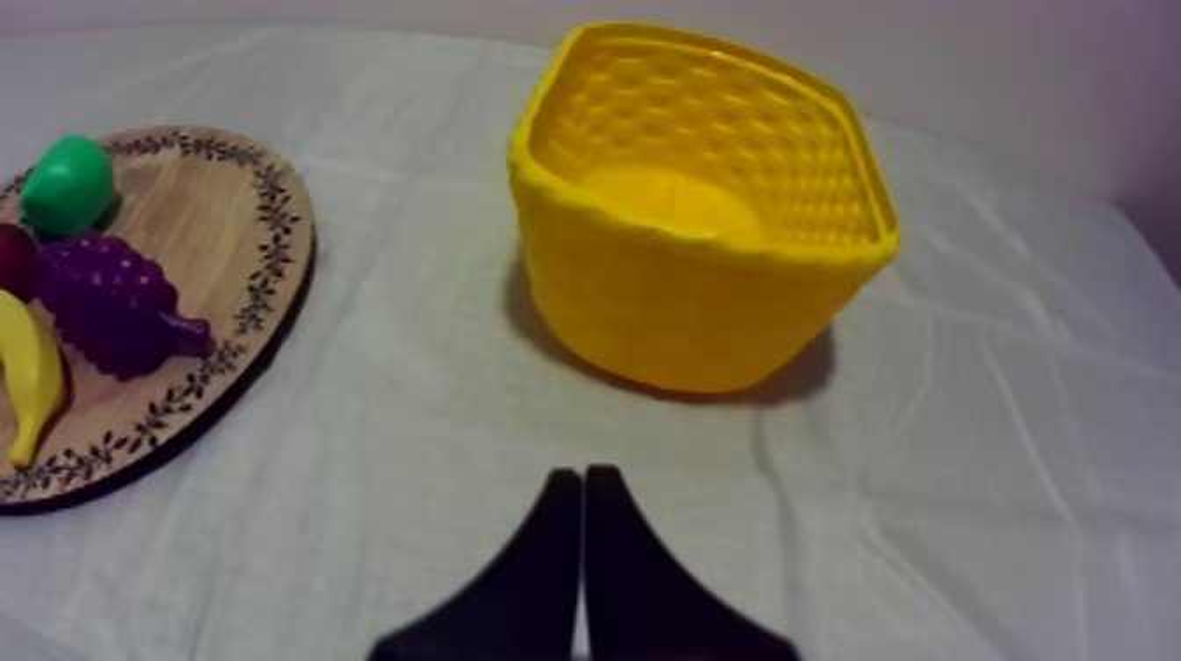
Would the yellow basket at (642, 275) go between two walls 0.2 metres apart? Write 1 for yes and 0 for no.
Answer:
1
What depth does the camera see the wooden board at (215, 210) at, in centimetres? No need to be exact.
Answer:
I'd estimate 36 centimetres.
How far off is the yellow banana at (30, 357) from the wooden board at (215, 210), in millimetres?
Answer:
Straight line: 153 millimetres.
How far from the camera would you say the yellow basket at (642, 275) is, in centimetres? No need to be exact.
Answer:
Roughly 27 centimetres from the viewpoint.
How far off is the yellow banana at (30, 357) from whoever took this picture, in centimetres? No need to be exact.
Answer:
Somewhere near 24 centimetres.
